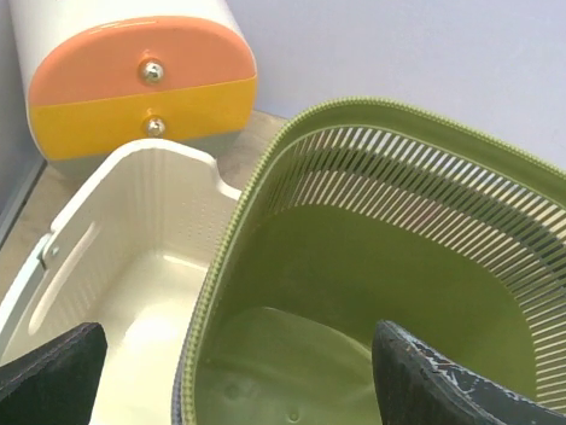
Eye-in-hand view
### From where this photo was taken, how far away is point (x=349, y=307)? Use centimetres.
50.3 centimetres

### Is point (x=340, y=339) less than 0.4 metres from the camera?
No

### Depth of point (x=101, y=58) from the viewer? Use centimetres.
44.9 centimetres

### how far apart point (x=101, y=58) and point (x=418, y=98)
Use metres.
0.419 metres

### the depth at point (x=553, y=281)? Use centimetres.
34.0 centimetres

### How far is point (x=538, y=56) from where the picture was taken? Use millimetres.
624 millimetres

